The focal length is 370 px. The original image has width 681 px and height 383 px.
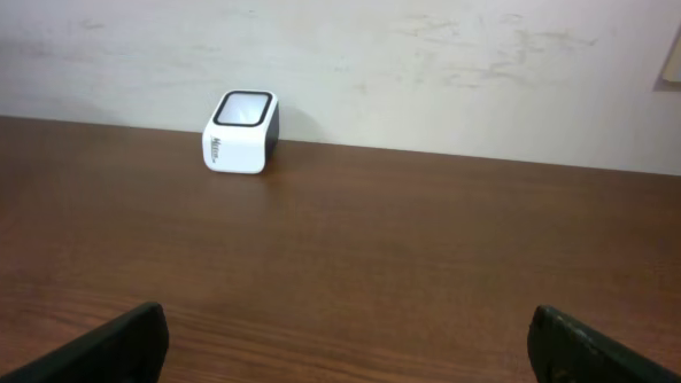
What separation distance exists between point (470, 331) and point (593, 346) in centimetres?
25.7

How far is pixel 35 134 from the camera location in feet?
2.137

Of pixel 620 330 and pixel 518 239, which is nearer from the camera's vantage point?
pixel 620 330

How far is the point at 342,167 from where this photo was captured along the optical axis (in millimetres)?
563

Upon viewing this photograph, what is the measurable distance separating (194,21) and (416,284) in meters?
0.525

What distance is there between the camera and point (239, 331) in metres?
0.302

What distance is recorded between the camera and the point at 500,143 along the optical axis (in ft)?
1.962

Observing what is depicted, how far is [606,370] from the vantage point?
2.62 inches

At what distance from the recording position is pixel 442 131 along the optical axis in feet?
1.983

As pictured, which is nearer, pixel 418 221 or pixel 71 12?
pixel 418 221

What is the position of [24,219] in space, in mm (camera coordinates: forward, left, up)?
(430, 362, -32)

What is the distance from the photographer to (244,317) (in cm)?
31.5

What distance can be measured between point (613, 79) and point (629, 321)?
0.374 m

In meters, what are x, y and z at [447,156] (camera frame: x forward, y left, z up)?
(0.610, -0.176, 0.058)

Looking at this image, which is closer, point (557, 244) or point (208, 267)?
point (208, 267)

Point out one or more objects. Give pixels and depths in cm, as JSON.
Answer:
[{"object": "pale wall", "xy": [443, 61], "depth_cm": 55.3}]

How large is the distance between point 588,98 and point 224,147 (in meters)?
0.538

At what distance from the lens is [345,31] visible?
557mm
